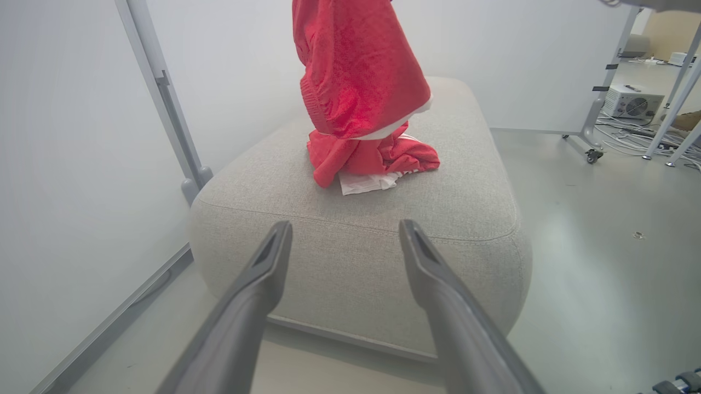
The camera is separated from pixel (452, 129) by 0.556 metres.
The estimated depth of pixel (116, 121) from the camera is 0.542 metres.
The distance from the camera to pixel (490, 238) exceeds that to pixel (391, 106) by 0.052 metres.
